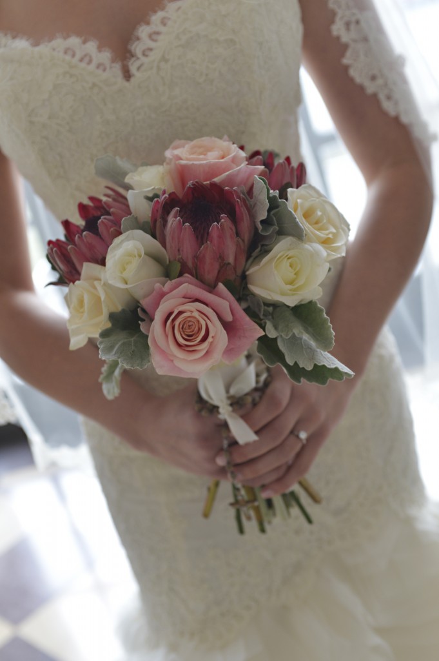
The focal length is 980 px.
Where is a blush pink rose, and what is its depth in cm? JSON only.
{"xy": [195, 327], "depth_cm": 76.6}
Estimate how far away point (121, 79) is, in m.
1.02
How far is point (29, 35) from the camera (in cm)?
103.8
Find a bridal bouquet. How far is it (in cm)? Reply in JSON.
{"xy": [207, 283], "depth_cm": 79.1}
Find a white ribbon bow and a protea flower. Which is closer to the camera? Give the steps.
White ribbon bow: at (227, 389), depth ≈ 97.0 cm
Protea flower: at (205, 230), depth ≈ 78.0 cm
Compare the depths: 78.0 < 97.0
Closer to the camera: protea flower
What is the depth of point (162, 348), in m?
0.77
